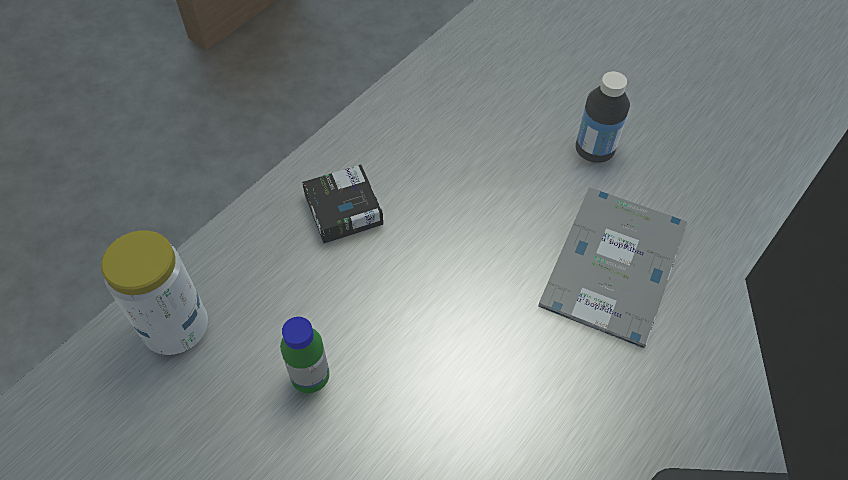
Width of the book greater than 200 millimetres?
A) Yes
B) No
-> B
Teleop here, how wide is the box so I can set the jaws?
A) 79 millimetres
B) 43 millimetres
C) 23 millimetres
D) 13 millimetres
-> A
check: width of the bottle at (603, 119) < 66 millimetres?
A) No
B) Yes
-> B
